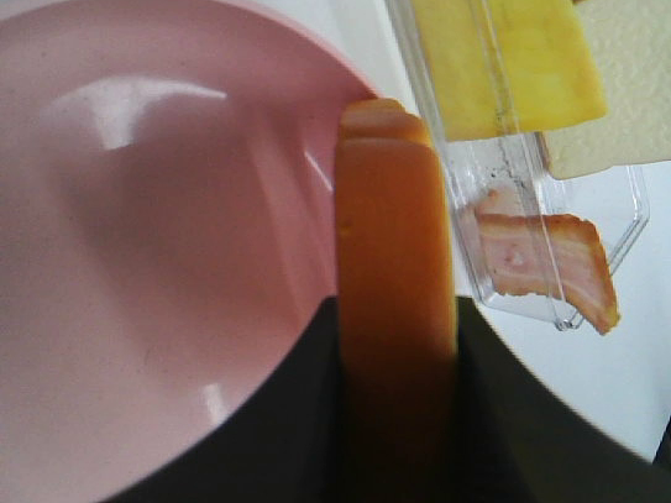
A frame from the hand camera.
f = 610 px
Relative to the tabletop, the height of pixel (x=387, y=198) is 12.5 centimeters.
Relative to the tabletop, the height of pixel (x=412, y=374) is 12.7 centimeters.
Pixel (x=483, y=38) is 4.8 centimeters above the tabletop.
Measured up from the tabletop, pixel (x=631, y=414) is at 0.0 centimeters.
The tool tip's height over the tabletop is 10.2 centimeters.
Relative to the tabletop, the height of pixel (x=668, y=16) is 8.9 centimeters.
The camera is 18.2 centimeters above the tabletop.
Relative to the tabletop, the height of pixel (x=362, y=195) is 12.2 centimeters.
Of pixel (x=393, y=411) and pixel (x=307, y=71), pixel (x=307, y=71) is lower.
